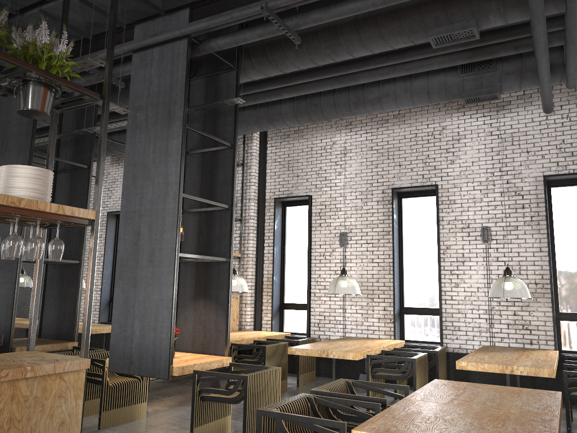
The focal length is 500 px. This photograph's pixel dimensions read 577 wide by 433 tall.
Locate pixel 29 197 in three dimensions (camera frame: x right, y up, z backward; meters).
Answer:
(-1.69, 0.06, -3.26)

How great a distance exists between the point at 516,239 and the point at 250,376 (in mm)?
5126

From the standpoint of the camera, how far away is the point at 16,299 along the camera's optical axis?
245 inches

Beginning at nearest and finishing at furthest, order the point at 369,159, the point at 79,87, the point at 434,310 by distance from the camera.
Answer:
the point at 79,87
the point at 434,310
the point at 369,159

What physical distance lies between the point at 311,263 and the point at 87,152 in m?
4.42

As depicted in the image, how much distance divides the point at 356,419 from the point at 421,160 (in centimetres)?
571

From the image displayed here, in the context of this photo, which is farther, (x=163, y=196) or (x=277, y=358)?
(x=277, y=358)

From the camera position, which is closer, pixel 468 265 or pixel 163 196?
pixel 163 196

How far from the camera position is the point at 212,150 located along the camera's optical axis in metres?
6.28

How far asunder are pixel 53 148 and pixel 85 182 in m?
3.72

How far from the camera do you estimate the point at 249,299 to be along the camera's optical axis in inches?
381

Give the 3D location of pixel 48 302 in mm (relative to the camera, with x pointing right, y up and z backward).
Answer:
(-3560, -1424, -7402)

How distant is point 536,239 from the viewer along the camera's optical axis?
767 cm

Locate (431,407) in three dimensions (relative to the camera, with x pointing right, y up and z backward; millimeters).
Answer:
(961, -1353, -3363)

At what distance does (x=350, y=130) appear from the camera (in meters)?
9.51

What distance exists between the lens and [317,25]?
232 inches

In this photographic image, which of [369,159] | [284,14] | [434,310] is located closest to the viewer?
[284,14]

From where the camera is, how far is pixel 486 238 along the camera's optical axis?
791 centimetres

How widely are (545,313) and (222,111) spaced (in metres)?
5.56

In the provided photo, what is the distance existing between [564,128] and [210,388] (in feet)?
21.3

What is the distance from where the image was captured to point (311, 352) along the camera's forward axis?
659 cm

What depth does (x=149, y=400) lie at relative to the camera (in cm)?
685

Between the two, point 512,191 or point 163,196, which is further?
point 512,191
